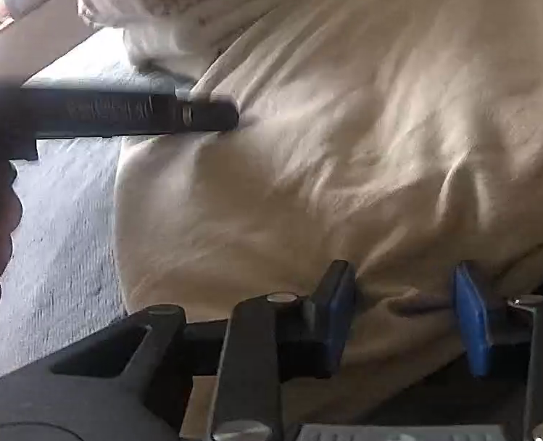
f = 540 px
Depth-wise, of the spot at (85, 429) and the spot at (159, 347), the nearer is the spot at (85, 429).
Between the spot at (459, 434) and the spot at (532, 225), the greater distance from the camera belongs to the spot at (532, 225).
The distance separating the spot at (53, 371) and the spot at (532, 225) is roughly 121 mm.
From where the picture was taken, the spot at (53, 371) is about 77 mm away.
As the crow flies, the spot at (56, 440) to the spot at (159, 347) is 26 mm.
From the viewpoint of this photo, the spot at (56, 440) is 61 mm away.
